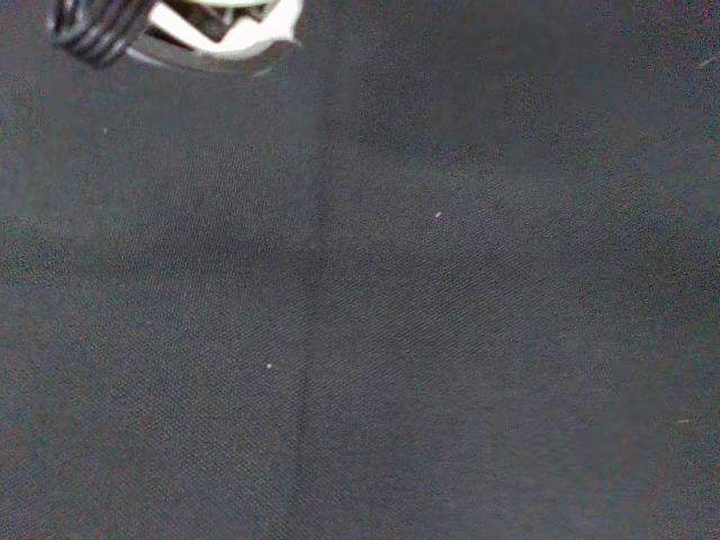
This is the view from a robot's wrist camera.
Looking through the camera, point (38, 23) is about twenty centimetres away.
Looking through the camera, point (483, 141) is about twenty centimetres away.
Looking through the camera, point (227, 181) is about eighteen centimetres away.
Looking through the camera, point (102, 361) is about sixteen centimetres away.
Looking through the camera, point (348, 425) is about sixteen centimetres away.
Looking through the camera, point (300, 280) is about seventeen centimetres away.
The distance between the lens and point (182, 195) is eighteen centimetres.
